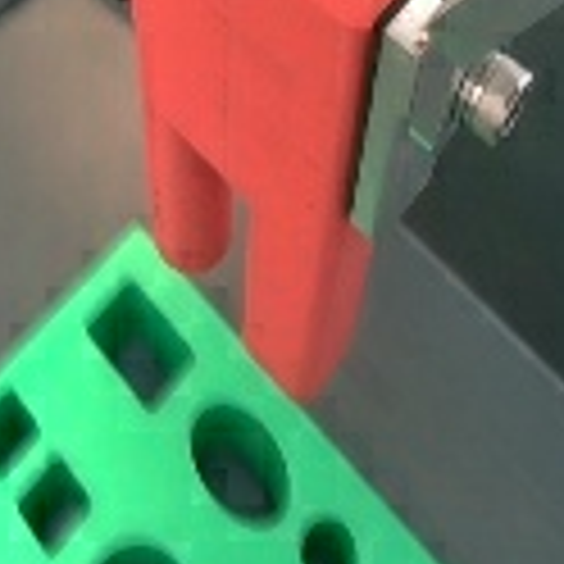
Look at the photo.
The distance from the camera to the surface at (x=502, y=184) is 41.7 centimeters.
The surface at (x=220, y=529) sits 34.4 centimeters from the camera.
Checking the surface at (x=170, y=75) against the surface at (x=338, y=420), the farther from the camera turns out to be the surface at (x=338, y=420).
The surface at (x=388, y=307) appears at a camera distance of 46.3 centimeters.
